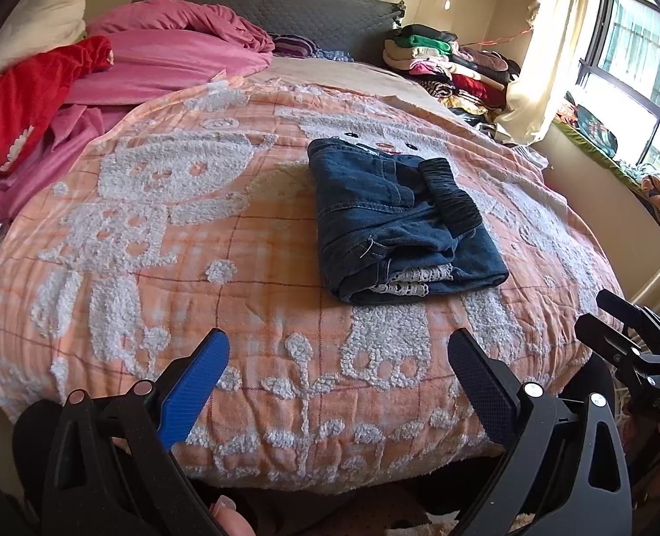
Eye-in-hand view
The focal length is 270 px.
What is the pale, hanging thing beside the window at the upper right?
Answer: It is a cream-colored curtain.
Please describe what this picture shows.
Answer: A folded garment lies on a bed with a patterned cover, with a stack of clothes and a window behind it and two gripper devices in the foreground.
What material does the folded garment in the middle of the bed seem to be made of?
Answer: It seems to be made of blue denim.
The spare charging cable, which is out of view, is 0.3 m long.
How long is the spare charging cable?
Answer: The spare charging cable is 0.3 m long.
Does the gap between the lens and the orange-and-white bedspread at column 205, row 242 exceed 9 cm? True or false?
Answer: true
